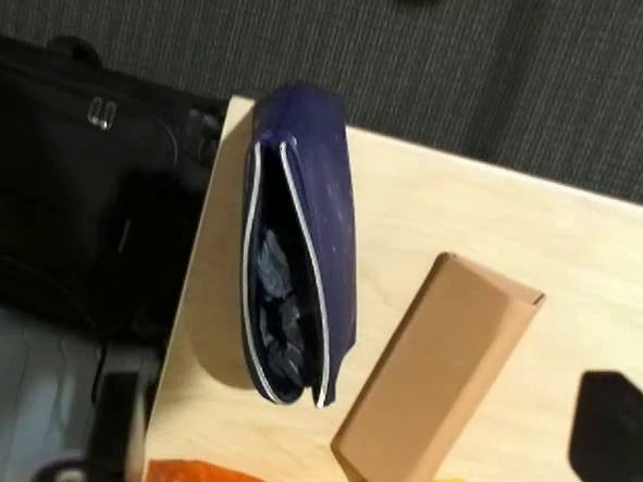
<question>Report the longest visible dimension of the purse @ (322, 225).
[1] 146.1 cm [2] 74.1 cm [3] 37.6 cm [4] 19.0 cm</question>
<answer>4</answer>
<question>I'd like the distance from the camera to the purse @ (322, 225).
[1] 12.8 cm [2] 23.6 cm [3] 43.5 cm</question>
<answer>3</answer>
